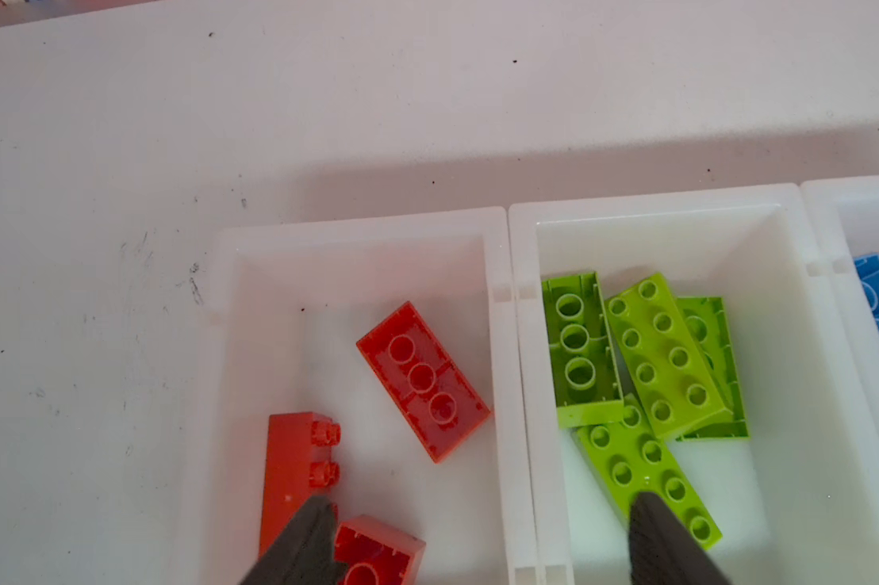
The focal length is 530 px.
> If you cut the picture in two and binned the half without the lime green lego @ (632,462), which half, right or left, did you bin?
left
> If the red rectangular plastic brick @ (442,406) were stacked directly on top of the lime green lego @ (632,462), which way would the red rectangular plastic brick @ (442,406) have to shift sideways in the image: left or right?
right
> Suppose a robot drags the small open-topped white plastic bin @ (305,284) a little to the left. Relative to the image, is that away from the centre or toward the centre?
away from the centre
